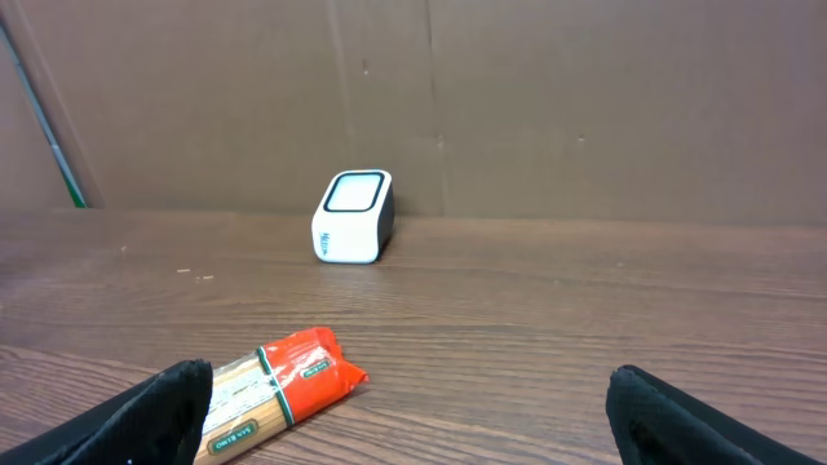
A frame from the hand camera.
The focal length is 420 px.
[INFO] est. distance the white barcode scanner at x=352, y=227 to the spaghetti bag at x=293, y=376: 23.7 cm
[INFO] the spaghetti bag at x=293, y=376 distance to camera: 32.0 cm
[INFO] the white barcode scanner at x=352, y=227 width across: 10.6 cm
